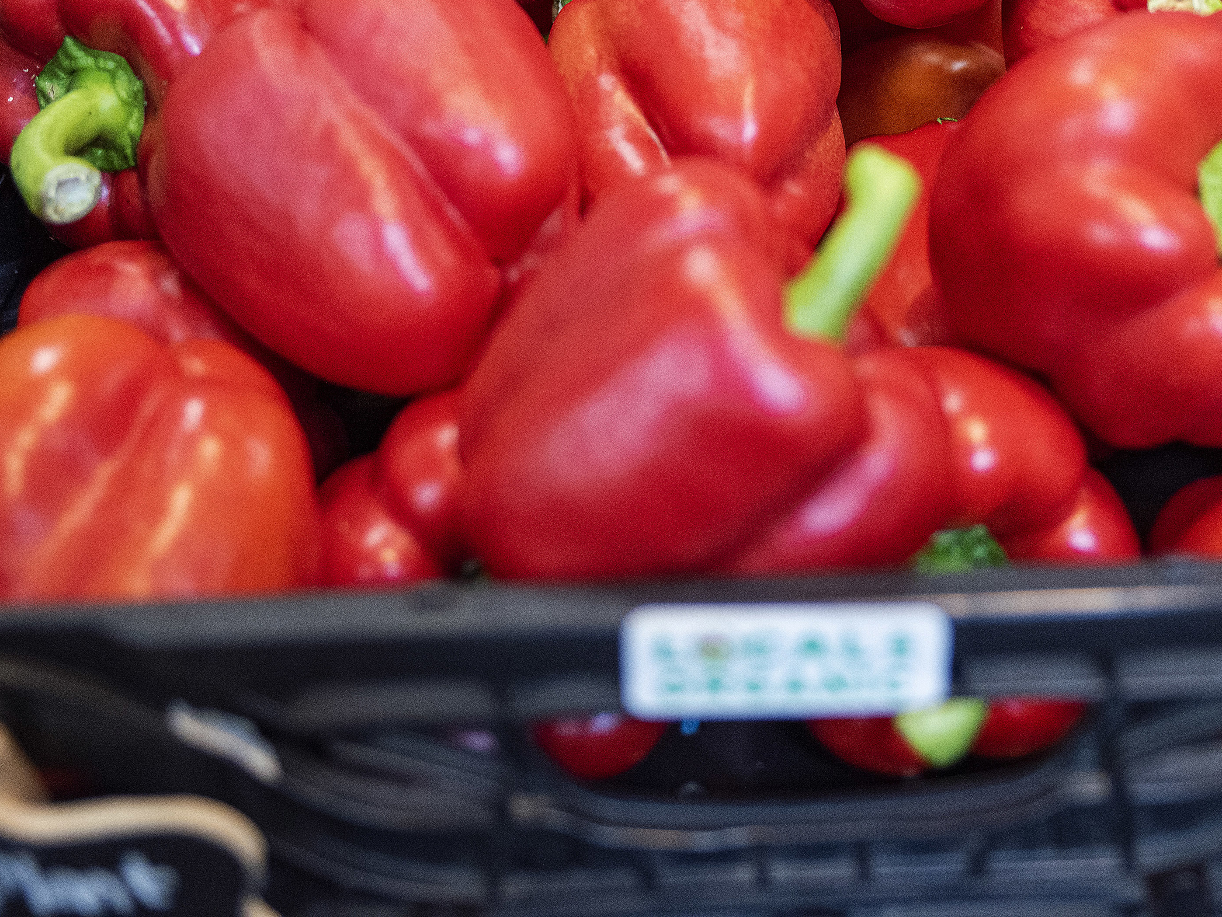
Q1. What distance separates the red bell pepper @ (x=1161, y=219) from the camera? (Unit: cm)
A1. ~45.3 cm.

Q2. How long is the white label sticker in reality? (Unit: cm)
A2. ~5.6 cm.

